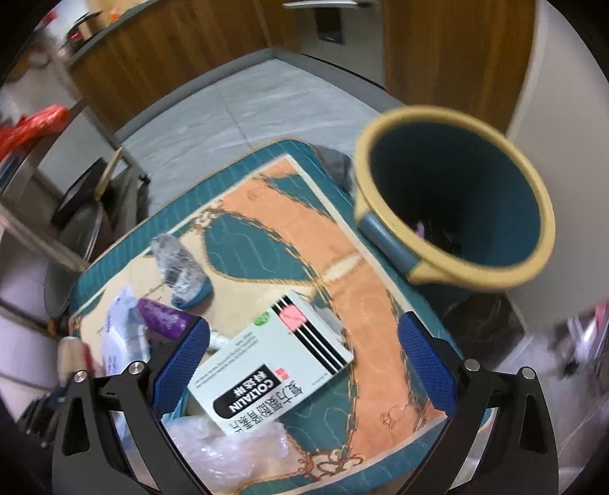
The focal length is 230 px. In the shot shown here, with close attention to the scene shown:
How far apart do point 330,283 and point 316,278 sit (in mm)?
14

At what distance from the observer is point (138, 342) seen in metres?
0.147

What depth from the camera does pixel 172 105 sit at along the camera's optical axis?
3.627ft

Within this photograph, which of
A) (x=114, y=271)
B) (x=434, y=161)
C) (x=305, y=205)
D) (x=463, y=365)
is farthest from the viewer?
(x=434, y=161)

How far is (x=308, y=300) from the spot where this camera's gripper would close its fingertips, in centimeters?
7.5

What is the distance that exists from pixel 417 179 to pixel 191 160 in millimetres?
749

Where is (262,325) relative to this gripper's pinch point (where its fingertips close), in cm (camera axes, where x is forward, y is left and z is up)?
(3.4, 3.2, -1.7)

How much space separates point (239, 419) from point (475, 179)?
0.432 metres

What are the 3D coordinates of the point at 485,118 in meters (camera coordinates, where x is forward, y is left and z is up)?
(0.311, -0.369, 0.273)

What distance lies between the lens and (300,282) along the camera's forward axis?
8.37 inches

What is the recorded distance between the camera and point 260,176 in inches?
10.94

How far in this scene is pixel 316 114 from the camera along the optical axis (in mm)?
716

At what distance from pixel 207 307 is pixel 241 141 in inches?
26.28

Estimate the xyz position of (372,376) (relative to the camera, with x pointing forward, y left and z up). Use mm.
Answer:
(163, -53, -99)

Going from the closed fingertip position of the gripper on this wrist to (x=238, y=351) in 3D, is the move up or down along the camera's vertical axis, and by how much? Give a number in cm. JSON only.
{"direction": "down", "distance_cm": 3.7}

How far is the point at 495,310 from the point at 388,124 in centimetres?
41.3

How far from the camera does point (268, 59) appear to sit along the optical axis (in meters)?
1.146

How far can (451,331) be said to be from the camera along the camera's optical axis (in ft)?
1.183

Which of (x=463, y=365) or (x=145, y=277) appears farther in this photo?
(x=145, y=277)

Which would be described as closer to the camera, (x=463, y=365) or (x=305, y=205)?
(x=463, y=365)

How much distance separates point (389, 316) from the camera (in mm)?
181

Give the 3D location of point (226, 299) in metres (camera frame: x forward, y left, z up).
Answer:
(0.221, 0.078, -0.047)

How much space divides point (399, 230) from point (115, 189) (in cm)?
87.0

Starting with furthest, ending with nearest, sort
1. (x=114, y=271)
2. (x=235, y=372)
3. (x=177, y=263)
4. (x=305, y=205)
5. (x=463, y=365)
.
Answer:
1. (x=114, y=271)
2. (x=305, y=205)
3. (x=177, y=263)
4. (x=235, y=372)
5. (x=463, y=365)

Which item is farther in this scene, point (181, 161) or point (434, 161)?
point (181, 161)

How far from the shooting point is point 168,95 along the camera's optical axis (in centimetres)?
103.7

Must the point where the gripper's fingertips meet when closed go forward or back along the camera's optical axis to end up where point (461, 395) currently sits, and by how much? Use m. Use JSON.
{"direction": "back", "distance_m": 0.078}
